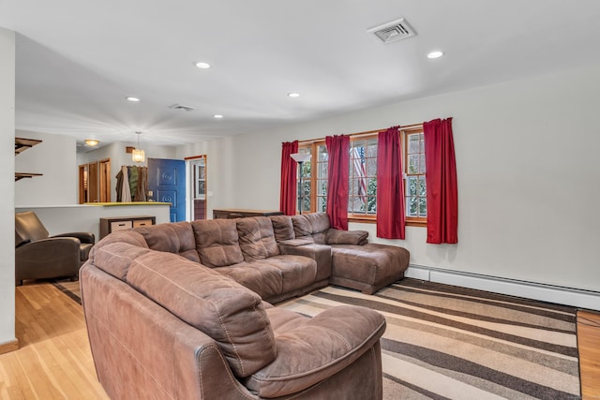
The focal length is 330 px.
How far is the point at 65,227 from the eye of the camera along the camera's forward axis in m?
5.19

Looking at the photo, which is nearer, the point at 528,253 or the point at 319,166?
the point at 528,253

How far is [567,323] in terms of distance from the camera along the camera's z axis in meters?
2.98

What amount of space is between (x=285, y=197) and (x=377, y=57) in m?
3.24

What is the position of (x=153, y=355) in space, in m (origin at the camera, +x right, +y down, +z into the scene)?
(-0.54, 0.57, 1.21)

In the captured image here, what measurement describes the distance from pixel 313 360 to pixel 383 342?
1.59m

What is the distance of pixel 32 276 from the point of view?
13.9 feet

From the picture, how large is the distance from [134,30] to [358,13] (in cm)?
171

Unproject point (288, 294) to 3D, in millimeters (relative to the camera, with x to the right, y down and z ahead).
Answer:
(-127, 1026, 3576)

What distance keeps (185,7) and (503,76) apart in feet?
10.8

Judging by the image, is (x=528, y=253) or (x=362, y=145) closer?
(x=528, y=253)

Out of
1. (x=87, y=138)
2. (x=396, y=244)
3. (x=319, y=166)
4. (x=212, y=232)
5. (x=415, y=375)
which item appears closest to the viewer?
(x=415, y=375)

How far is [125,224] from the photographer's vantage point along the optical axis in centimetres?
549

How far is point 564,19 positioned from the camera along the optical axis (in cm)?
244

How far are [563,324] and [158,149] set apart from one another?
8596 millimetres

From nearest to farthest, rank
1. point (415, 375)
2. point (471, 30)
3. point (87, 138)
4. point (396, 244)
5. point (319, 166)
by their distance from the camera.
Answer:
point (415, 375) < point (471, 30) < point (396, 244) < point (319, 166) < point (87, 138)

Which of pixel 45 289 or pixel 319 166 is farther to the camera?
pixel 319 166

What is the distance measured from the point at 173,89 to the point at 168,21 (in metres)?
1.71

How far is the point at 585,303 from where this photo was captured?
334 centimetres

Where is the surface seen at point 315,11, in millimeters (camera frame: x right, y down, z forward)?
(108, -1318, 2309)

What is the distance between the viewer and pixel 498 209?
3881 millimetres

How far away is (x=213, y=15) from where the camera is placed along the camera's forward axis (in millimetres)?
2357

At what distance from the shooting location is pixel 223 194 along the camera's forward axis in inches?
293
